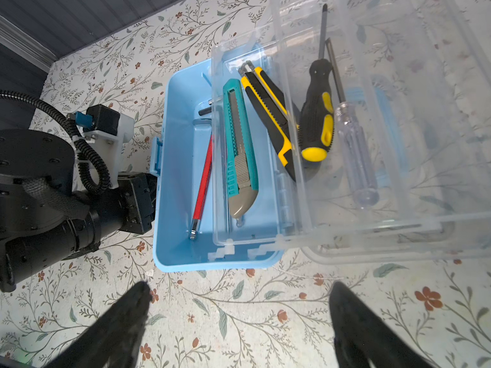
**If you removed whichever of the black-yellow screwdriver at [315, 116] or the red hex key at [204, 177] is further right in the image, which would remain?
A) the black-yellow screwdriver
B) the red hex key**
B) the red hex key

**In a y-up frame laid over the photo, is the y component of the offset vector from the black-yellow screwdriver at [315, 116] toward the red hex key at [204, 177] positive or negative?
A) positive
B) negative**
B) negative

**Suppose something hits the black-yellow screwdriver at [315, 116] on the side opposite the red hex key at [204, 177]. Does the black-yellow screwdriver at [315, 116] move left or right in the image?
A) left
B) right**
A) left

